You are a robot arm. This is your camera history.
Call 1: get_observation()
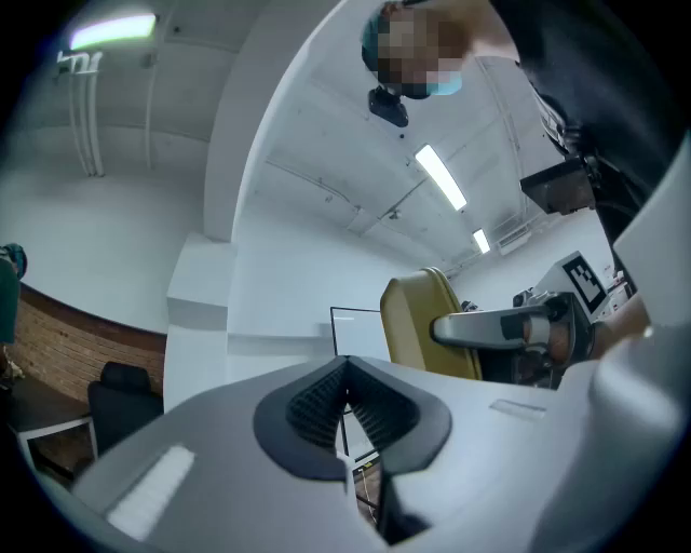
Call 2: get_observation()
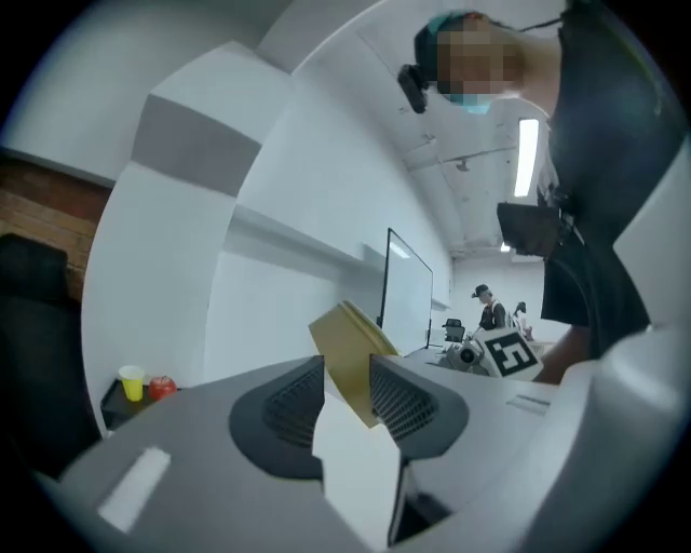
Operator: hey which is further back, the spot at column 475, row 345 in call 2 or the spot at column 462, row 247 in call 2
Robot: Farther: the spot at column 462, row 247 in call 2
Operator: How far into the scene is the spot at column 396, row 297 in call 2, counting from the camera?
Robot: Close to 1.04 m.
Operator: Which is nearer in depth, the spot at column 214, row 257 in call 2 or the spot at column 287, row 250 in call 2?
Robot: The spot at column 214, row 257 in call 2, I think.
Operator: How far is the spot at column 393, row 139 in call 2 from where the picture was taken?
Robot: Around 1.54 m.
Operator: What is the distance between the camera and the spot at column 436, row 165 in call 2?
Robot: Somewhere near 1.73 m.
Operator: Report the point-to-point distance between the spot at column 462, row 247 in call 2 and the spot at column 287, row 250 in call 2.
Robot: approx 4.41 m
